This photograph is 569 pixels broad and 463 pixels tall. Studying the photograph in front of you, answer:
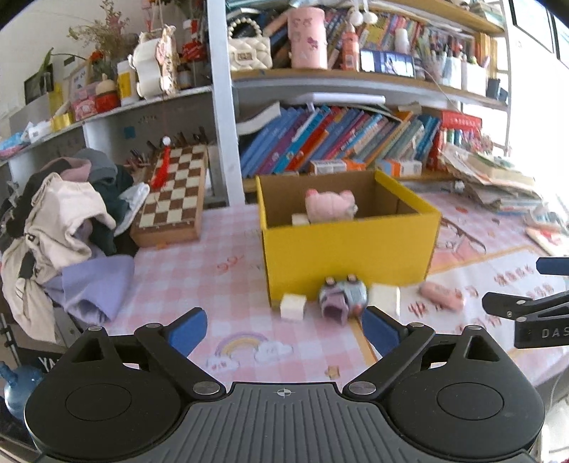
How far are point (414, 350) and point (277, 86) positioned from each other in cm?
87.1

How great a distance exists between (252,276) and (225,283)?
0.04 metres

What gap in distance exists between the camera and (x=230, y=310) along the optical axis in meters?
0.35

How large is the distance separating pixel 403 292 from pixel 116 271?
437 millimetres

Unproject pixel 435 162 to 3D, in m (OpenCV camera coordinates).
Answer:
(0.497, -0.276, 0.750)

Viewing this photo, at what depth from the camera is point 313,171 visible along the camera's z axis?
0.68 m

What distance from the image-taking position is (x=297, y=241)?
301mm

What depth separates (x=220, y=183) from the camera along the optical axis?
2.285 feet

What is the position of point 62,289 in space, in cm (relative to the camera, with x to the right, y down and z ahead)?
(-37.3, 7.2, 32.2)

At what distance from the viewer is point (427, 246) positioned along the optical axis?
1.096ft

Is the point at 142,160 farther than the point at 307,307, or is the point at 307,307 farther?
the point at 142,160

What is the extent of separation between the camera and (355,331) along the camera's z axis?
30.7 cm

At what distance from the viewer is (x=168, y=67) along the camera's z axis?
45.6 cm

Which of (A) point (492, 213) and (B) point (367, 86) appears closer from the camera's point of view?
(A) point (492, 213)

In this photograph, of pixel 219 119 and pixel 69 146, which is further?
pixel 69 146

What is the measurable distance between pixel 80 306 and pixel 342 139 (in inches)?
28.51

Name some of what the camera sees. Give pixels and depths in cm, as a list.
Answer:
- larger white block [385, 297]: 31.7 cm
- chessboard box [170, 199]: 52.0 cm
- small white cube [293, 306]: 31.8 cm
- yellow cardboard box [350, 256]: 32.1 cm
- purple-grey toy [341, 297]: 31.1 cm
- pink plush pig [330, 204]: 42.4 cm

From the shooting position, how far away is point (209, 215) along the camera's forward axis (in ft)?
2.01
